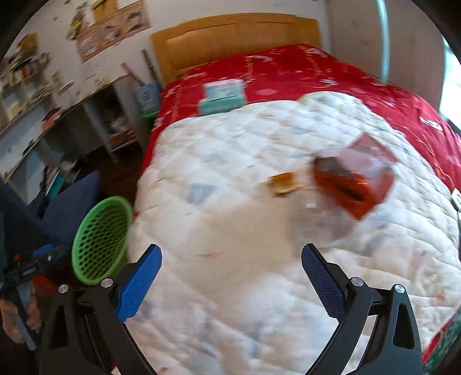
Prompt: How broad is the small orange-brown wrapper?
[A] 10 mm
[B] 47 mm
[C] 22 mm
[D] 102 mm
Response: B

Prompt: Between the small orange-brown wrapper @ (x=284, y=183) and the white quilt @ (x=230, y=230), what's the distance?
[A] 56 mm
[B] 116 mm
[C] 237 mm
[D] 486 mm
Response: B

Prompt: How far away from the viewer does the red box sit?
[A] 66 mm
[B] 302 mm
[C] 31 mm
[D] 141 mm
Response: D

